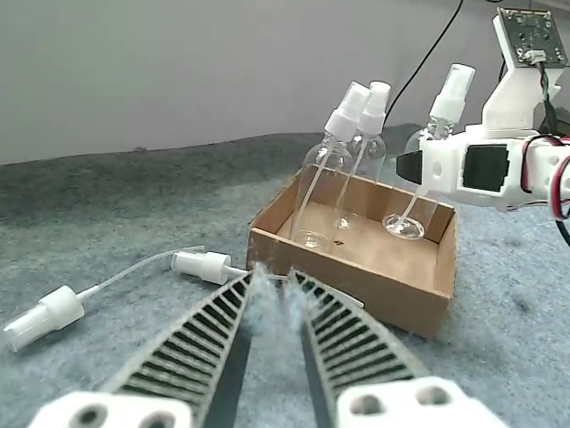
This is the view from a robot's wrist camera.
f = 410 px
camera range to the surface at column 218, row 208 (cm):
41
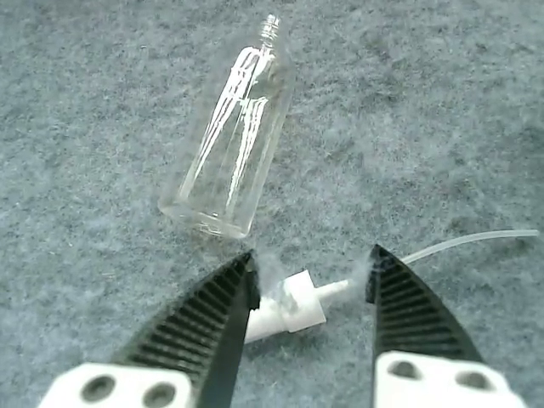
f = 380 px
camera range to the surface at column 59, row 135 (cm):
21
